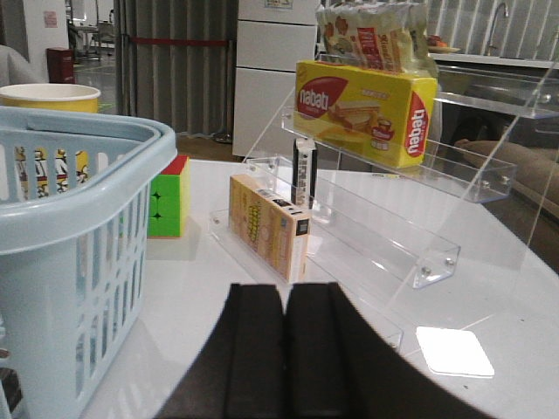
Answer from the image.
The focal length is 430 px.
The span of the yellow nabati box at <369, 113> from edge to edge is 9.2cm.
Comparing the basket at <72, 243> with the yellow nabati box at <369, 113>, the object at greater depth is the yellow nabati box.
